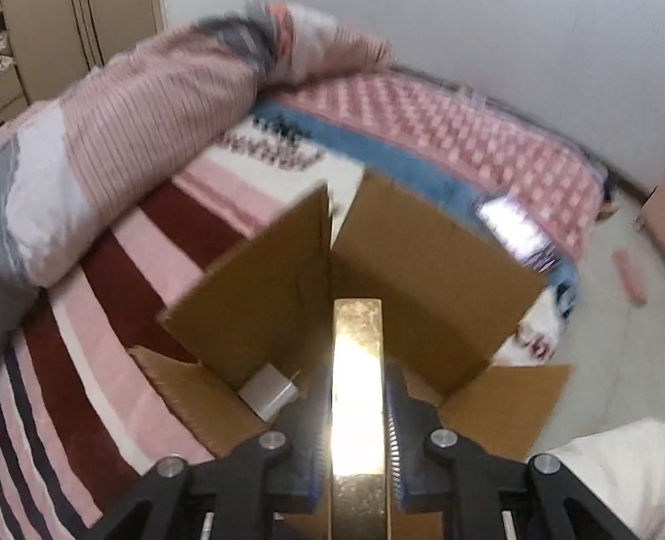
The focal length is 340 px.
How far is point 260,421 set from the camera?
262 mm

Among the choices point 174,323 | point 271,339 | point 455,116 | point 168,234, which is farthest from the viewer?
point 455,116

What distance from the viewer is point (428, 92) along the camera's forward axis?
69.7 centimetres

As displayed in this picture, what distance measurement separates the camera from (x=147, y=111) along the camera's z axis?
0.468m

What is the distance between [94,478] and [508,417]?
15.76 inches

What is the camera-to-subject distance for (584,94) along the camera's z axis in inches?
45.90

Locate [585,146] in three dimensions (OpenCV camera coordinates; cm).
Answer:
(131.9, -68.1, 134.5)

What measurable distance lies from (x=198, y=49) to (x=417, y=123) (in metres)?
0.464

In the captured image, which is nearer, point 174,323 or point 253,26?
point 174,323

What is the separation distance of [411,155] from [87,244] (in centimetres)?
54.3

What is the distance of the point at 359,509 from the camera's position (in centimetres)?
8.4

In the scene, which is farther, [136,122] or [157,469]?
[136,122]

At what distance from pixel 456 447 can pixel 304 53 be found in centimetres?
77.4

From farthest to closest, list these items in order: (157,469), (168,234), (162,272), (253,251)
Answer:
1. (168,234)
2. (162,272)
3. (253,251)
4. (157,469)

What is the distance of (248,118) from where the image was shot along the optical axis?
641mm

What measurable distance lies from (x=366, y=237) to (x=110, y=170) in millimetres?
438

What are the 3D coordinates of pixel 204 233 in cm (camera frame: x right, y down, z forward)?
(-17.6, -5.1, 44.5)

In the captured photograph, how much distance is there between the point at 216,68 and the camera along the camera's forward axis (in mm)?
533

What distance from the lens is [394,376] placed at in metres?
0.115

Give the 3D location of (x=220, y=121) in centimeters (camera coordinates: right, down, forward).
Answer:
(-21.5, -28.3, 57.9)

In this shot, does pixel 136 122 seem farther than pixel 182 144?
No

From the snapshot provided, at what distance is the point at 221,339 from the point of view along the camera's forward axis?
219mm

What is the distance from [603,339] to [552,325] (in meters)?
0.786
